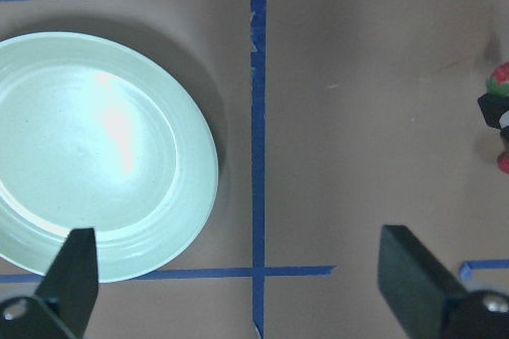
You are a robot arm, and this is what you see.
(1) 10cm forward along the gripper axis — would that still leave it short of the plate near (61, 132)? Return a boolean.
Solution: True
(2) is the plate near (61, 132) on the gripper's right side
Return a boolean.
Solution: False
